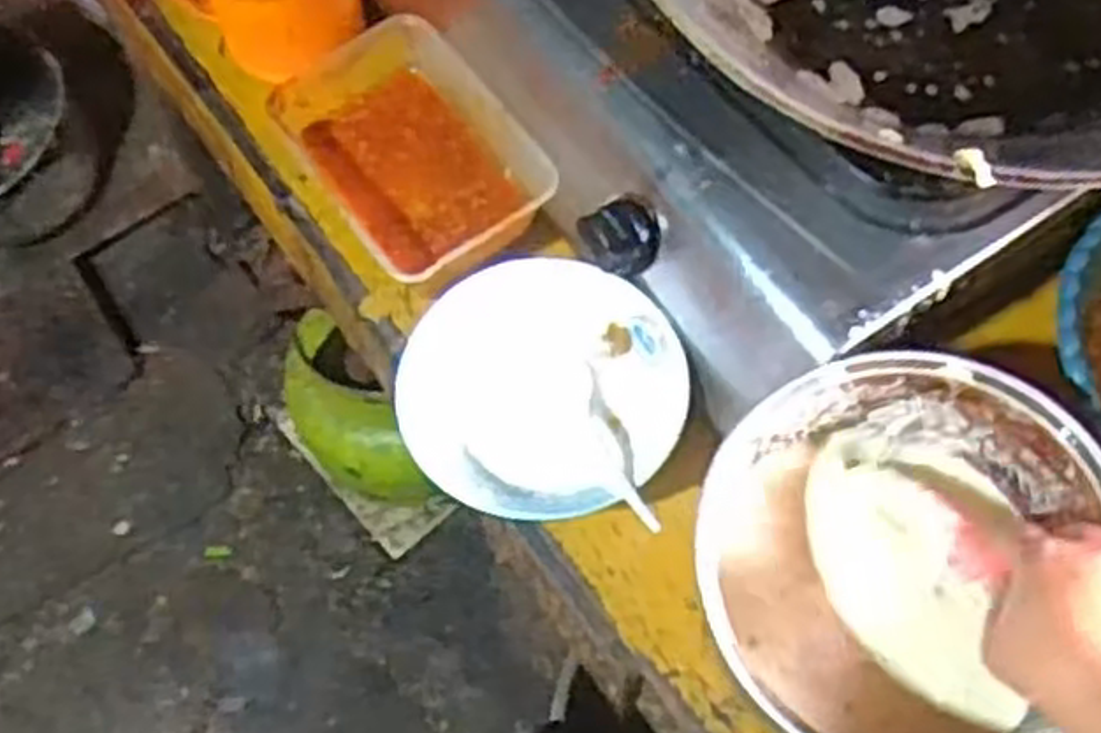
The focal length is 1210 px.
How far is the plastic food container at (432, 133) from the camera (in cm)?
76.0
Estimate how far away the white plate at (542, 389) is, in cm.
70.0
